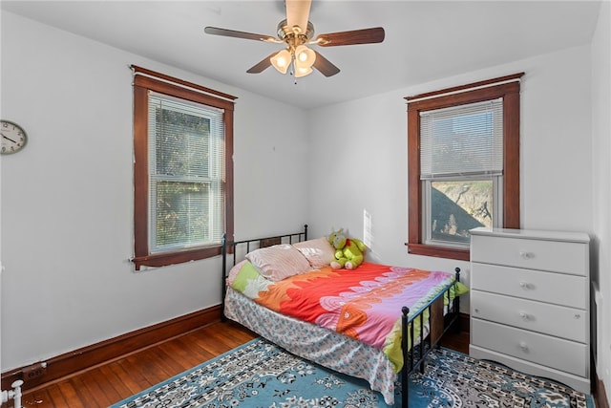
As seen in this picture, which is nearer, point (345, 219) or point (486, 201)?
point (486, 201)

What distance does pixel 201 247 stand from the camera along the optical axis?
3.08 m

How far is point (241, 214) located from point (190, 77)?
1496mm

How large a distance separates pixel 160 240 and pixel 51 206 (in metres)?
0.86

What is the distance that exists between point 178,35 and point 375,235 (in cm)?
281

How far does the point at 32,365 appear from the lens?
82.6 inches

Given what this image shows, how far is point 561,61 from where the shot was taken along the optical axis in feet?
8.28

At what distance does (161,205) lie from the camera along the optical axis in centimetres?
281

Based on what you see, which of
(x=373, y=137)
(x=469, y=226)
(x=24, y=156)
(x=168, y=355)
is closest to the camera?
(x=24, y=156)

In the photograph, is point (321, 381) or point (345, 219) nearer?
point (321, 381)

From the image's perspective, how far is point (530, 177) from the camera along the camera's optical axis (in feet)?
8.78

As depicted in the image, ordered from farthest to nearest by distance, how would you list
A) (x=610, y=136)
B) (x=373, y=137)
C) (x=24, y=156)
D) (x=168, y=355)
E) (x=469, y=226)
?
(x=373, y=137) > (x=469, y=226) > (x=168, y=355) > (x=24, y=156) > (x=610, y=136)

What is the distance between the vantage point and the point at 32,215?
2.12 metres

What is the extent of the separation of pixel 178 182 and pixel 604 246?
3.35 m

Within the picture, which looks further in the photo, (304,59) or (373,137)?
(373,137)

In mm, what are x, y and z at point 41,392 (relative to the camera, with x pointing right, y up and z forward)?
(-1810, -1290, 2062)

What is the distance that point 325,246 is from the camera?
361 cm

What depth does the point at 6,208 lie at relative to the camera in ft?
6.59

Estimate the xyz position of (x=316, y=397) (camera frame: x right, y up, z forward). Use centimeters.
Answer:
(7, -128, 199)

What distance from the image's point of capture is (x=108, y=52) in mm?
2449

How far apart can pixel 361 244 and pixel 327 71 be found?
221 centimetres

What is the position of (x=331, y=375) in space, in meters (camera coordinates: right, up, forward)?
(0.19, -1.27, 2.22)

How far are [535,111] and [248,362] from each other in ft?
10.7
